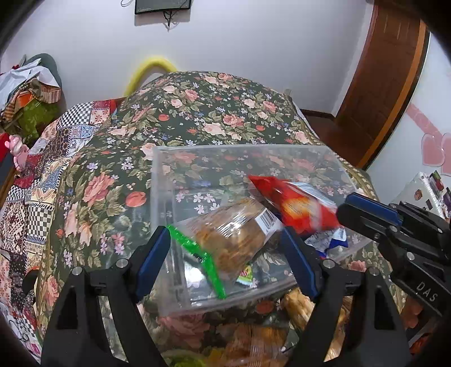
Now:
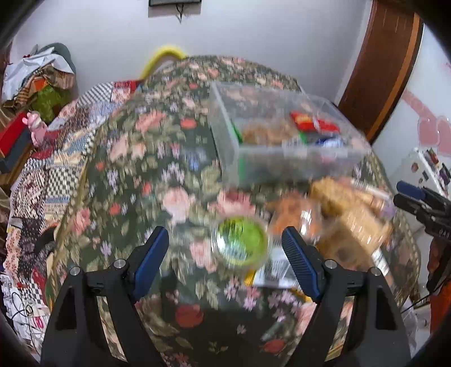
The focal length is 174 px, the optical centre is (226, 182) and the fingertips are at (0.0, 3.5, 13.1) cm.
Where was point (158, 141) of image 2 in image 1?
[102, 227]
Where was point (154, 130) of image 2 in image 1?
[99, 207]
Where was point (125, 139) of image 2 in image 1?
[75, 212]
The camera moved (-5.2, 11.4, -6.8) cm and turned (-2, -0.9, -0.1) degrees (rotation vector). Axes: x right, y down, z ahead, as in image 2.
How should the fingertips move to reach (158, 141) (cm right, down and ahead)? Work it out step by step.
Match in image 1: (102, 227)
Lens distortion: too large to triangulate
Depth by eye: about 24.9 cm
Right of the camera: about -10.5 cm
Down from the camera: about -6.4 cm
From the fingertips = (right, down, depth) - fingertips = (-10.5, -6.4, 24.9) - (0.0, 3.5, 13.1) = (-10.5, -9.9, 11.8) cm
Would closing now pinch that exact spot? no
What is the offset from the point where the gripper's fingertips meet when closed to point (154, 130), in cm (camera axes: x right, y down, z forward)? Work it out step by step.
Match in image 1: (99, 207)
Lens distortion: too large to triangulate
Depth by eye: about 26.3 cm
Right of the camera: about -12.0 cm
Down from the camera: about -8.6 cm
From the fingertips = (right, down, depth) - fingertips = (-12.0, -8.6, 26.3) - (0.0, 3.5, 13.1) = (-12.0, -12.1, 13.2) cm
Would closing now pinch that exact spot? no
